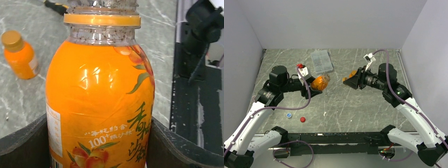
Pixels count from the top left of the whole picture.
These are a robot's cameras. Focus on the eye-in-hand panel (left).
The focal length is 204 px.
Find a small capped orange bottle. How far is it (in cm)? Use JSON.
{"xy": [19, 55], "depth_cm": 43.2}
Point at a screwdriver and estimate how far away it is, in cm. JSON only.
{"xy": [52, 5], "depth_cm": 60.9}
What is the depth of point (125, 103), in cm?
9.5
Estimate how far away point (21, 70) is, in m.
0.47
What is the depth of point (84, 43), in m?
0.10
